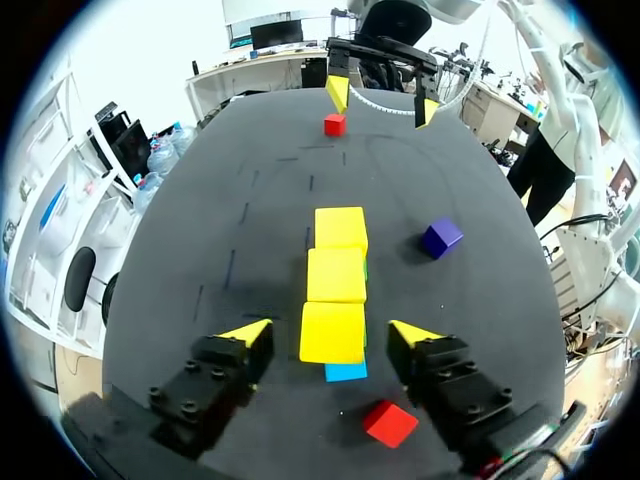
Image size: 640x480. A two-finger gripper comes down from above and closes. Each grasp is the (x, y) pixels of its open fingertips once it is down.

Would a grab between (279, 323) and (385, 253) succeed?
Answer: Yes

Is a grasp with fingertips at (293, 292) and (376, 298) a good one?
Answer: Yes

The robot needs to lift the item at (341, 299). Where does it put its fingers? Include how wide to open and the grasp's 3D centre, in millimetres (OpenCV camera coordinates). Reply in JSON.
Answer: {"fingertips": [[294, 288], [375, 291]], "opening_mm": 54, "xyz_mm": [4, 30, 135]}

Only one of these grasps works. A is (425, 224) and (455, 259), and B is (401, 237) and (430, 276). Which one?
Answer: A

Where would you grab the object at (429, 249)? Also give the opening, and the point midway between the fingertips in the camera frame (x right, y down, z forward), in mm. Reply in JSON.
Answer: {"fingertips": [[420, 223], [455, 263]], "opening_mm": 63, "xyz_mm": [123, -2, 218]}

